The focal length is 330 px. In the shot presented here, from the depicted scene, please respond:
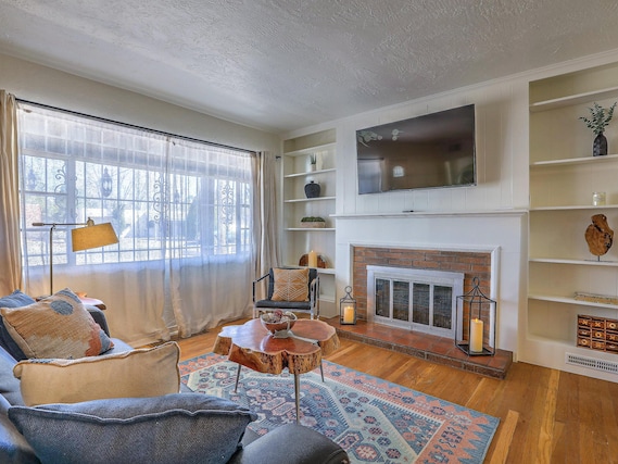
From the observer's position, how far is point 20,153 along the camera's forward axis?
2.48 meters

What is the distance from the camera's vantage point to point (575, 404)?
2.22 m

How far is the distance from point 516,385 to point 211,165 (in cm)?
358

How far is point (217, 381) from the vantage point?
2.46 meters

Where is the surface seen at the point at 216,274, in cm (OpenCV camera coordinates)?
(-111, 51, 390)

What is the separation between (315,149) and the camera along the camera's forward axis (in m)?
4.36

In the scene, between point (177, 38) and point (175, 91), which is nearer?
point (177, 38)

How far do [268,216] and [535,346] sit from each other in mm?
3151

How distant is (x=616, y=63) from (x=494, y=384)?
2.67 meters

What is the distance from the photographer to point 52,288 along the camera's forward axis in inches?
98.0

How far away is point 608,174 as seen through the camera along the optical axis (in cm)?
272

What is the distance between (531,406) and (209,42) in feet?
11.0

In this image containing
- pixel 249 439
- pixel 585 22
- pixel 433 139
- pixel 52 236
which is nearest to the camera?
pixel 249 439

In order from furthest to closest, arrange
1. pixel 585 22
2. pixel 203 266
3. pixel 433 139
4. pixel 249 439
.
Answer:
1. pixel 203 266
2. pixel 433 139
3. pixel 585 22
4. pixel 249 439

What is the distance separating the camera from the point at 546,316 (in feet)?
9.82

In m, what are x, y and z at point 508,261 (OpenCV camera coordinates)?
(1.76, 0.26, 2.90)

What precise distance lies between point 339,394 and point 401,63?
2.60 metres

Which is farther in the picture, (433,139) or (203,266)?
(203,266)

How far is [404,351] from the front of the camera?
3059 mm

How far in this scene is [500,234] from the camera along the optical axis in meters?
2.93

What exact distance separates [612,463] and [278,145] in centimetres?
434

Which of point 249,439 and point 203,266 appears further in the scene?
point 203,266

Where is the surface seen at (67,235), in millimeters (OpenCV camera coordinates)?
(-2058, 28, 2745)
